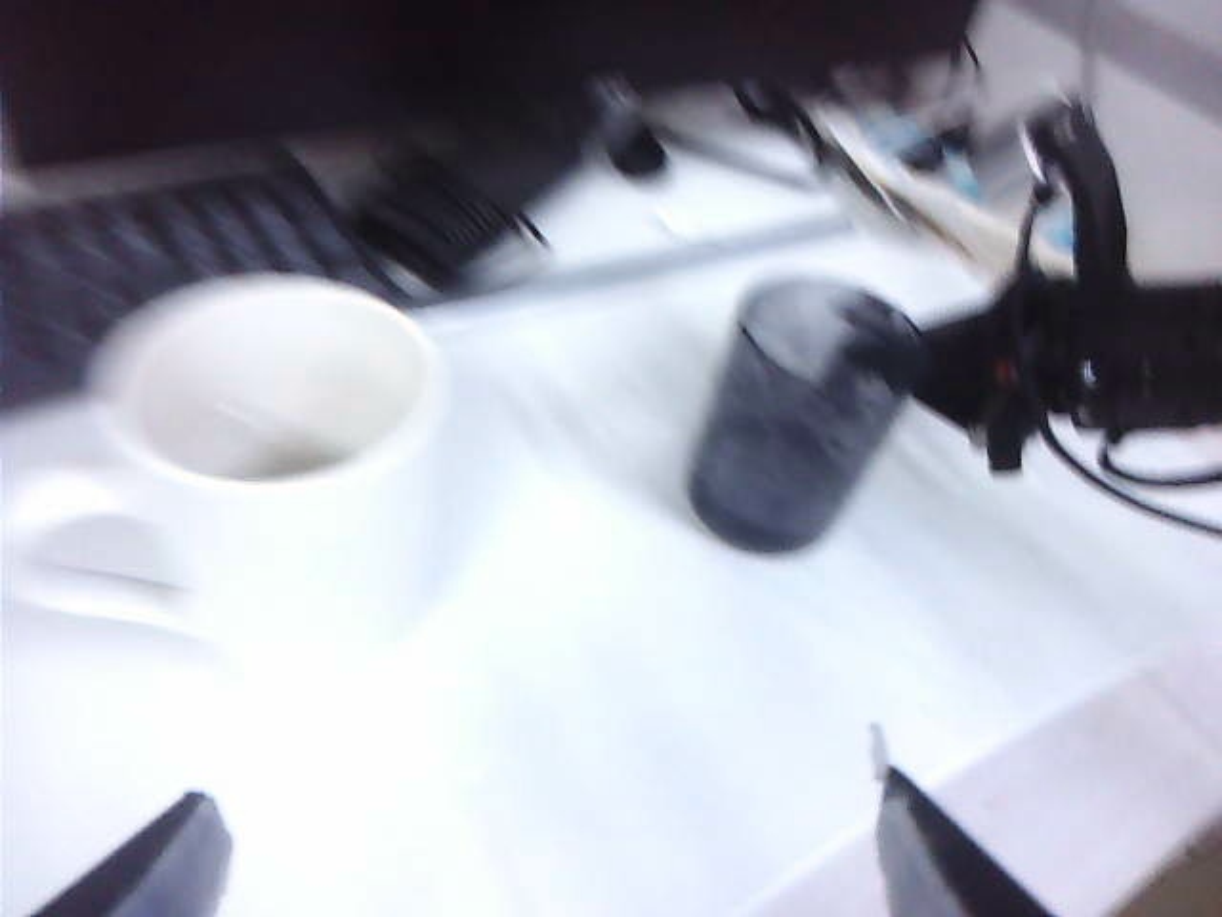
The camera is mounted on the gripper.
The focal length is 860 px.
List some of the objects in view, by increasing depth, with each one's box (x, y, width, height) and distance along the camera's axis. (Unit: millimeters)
- white mug: [6, 275, 437, 376]; 210 mm
- black monitor: [0, 0, 976, 164]; 323 mm
- black keyboard: [0, 162, 407, 247]; 389 mm

